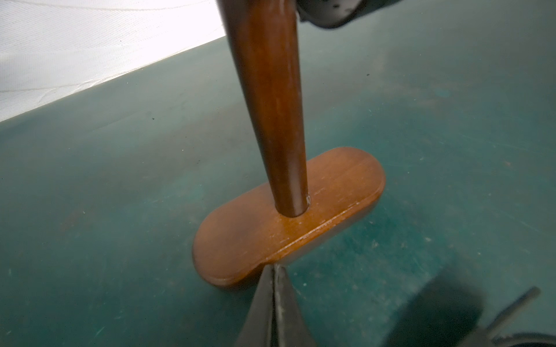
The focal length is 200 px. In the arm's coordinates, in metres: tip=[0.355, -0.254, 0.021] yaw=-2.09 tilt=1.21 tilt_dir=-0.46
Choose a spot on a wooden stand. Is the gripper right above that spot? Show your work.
Wooden stand: pixel (250, 234)
Spot straight below the gripper: (278, 284)
Error right in the picture: about -0.013 m
Error up in the picture: about 0.021 m
Picture right, in the arm's axes = (cos(yaw), sin(yaw)) = (cos(-2.09), sin(-2.09)) = (-0.496, -0.868)
Picture up, in the arm's axes = (-sin(yaw), cos(yaw)) = (0.868, -0.496)
Move = error right * picture right + error up * picture up = -0.013 * (-0.496, -0.868) + 0.021 * (0.868, -0.496) = (0.025, 0.001) m
Target = tip + move = (0.355, -0.254) + (0.025, 0.001) = (0.380, -0.253) m
Length of the move = sqrt(0.025^2 + 0.001^2) = 0.025 m
Lined up (within 0.02 m)? 0.025 >= 0.02, so no
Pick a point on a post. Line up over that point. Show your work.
Post: pixel (259, 22)
Spot straight below the gripper: (278, 284)
Error right in the picture: about 0.011 m (measured in the arm's xy plane; from this camera angle, the point appears left of the landing spot)
Error up in the picture: about 0.028 m
Picture right, in the arm's axes = (cos(yaw), sin(yaw)) = (cos(-2.09), sin(-2.09)) = (-0.496, -0.868)
Picture up, in the arm's axes = (-sin(yaw), cos(yaw)) = (0.868, -0.496)
Move = error right * picture right + error up * picture up = 0.011 * (-0.496, -0.868) + 0.028 * (0.868, -0.496) = (0.019, -0.023) m
Target = tip + move = (0.355, -0.254) + (0.019, -0.023) = (0.374, -0.277) m
Length of the move = sqrt(0.019^2 + (-0.023)^2) = 0.030 m
Lined up already (within 0.02 m)? 0.030 >= 0.02, so no
